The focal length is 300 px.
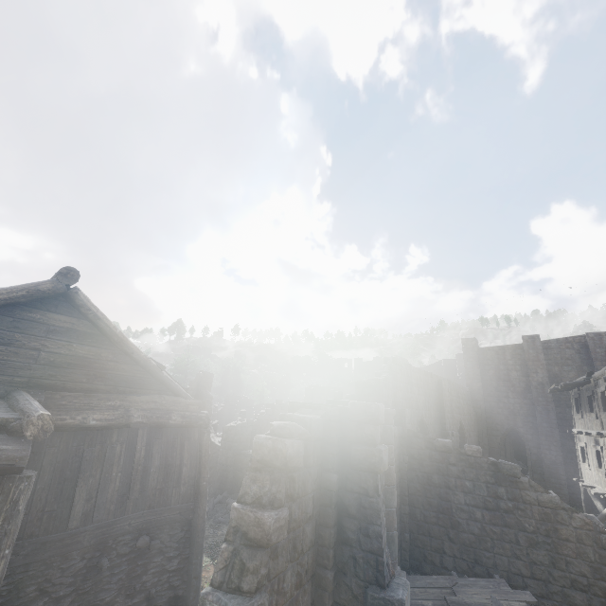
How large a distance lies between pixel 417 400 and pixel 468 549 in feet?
23.0

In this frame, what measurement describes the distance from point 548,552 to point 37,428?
16335 mm

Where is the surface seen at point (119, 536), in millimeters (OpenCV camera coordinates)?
(-4452, 5672, 7363)

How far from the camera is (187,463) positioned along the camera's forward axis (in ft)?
29.5

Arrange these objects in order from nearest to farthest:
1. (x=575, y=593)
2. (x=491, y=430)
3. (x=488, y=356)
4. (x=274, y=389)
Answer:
(x=575, y=593) → (x=491, y=430) → (x=488, y=356) → (x=274, y=389)

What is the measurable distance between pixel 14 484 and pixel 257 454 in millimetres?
3714

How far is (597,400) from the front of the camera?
51.5 feet

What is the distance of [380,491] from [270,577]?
2772 mm

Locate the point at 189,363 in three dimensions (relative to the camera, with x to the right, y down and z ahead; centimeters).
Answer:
(-1781, 946, 4769)

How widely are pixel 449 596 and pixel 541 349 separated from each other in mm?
23520

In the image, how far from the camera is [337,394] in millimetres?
15242

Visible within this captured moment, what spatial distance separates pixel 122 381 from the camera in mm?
8195

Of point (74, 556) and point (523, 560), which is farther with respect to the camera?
point (523, 560)

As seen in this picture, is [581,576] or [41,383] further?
[581,576]

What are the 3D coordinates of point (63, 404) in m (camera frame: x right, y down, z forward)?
(-5.61, 2.39, 7.11)

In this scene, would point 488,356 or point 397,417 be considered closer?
point 397,417

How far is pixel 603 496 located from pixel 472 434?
11.7 meters

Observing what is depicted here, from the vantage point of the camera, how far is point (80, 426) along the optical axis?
718 centimetres

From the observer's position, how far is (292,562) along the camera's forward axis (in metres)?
5.15

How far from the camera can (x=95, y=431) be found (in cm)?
746

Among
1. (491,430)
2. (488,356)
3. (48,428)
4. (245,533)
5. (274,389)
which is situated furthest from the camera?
(274,389)

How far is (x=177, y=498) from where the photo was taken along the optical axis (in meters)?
8.60

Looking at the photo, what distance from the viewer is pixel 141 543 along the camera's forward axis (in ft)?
25.0
